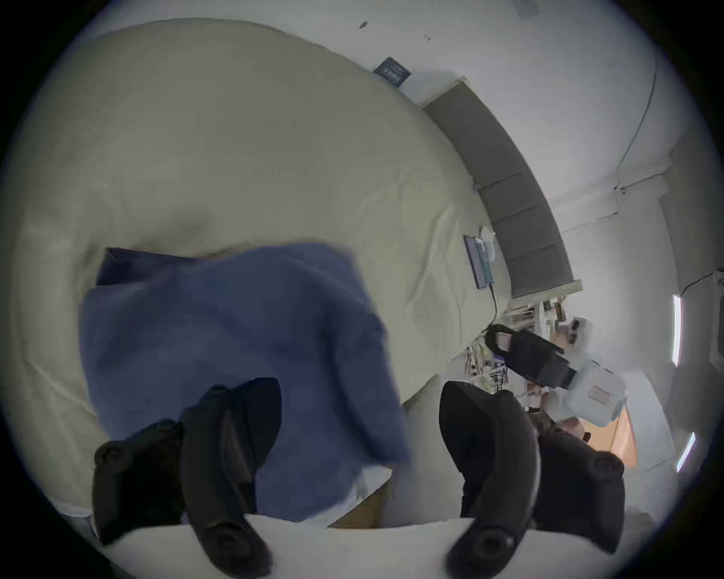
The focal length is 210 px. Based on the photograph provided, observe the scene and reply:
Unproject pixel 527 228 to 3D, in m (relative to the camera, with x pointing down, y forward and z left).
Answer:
(-0.250, 0.675, -0.665)

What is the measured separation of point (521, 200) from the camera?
66.6 cm

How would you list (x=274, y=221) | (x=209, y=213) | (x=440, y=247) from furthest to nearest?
(x=440, y=247) > (x=274, y=221) > (x=209, y=213)

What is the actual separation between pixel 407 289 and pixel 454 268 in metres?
0.205

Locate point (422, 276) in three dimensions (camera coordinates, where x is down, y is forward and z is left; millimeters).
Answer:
(-23, 356, -102)

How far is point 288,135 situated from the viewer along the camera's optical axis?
0.769 feet

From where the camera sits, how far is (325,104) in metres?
0.312

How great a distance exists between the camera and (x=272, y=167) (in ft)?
0.684

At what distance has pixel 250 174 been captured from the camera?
188mm

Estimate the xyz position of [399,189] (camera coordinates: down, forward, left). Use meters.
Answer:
(-0.197, 0.384, -0.073)

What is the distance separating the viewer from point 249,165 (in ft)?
0.618

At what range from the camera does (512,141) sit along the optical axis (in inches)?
24.65

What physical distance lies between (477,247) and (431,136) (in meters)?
0.490

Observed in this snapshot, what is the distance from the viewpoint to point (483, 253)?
0.642 meters

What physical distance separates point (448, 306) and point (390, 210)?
0.212 meters

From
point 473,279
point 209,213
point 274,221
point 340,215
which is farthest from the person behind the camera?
point 473,279

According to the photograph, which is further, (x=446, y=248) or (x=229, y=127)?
(x=446, y=248)

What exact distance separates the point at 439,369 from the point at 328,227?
29.2cm

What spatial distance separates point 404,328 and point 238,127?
351 millimetres

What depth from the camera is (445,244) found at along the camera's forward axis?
1.497 ft

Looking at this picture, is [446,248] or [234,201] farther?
[446,248]

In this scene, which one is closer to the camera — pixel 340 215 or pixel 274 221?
pixel 274 221

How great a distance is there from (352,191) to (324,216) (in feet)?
0.254
